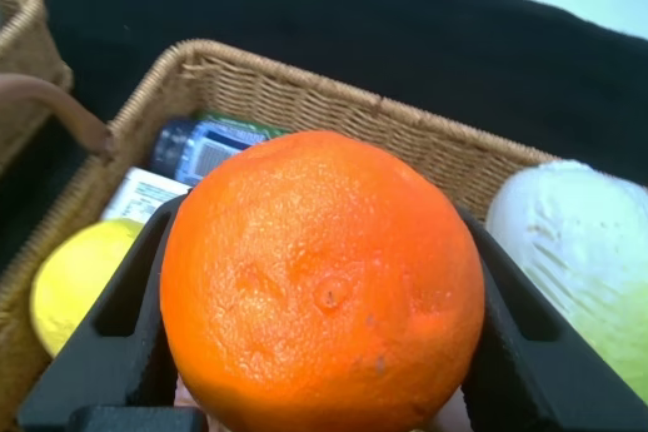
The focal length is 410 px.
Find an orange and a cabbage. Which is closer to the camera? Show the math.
Orange: pixel (323, 273), depth ≈ 7.0 cm
Cabbage: pixel (587, 232), depth ≈ 15.7 cm
Comparison: 7.0 < 15.7
Closer: orange
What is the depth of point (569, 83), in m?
0.390
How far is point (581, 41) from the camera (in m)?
0.417
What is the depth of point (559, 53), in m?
0.405
